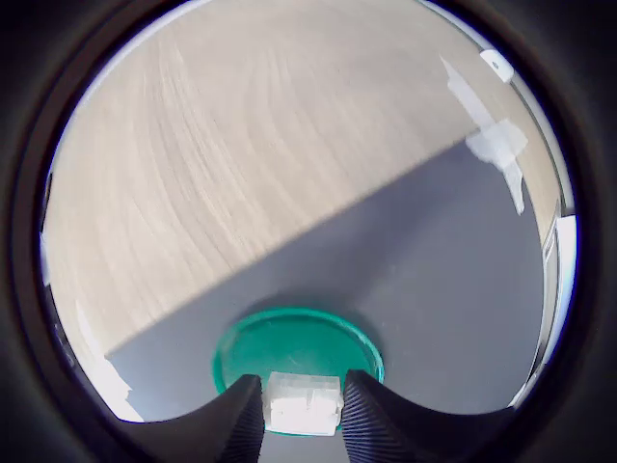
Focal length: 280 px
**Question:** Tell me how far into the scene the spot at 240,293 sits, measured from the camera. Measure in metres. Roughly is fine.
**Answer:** 0.12

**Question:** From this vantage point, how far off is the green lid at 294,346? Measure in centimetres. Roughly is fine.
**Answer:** 12

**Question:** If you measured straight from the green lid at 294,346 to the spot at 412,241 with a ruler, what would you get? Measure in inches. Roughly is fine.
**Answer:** 3

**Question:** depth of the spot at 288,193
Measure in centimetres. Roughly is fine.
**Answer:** 12

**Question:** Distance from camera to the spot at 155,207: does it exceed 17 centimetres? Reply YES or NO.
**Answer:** NO

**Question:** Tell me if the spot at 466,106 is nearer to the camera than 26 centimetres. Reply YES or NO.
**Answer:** YES

